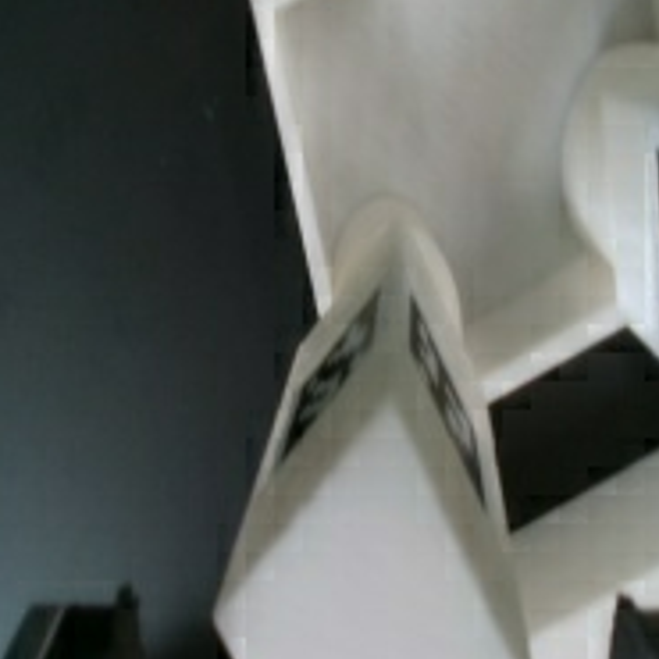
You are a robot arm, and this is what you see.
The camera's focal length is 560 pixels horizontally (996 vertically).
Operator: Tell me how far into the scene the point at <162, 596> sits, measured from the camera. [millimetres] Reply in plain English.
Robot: Relative to the camera, the point at <162, 596> sits at a depth of 182mm.
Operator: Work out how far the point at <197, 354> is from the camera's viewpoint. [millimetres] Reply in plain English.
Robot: The z-distance from the camera to the point at <197, 354> is 169mm.
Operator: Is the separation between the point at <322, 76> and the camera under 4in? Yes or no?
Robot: no
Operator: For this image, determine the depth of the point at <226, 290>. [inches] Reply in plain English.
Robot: Relative to the camera, the point at <226, 290> sits at a depth of 6.5in.
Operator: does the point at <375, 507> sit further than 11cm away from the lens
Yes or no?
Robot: no
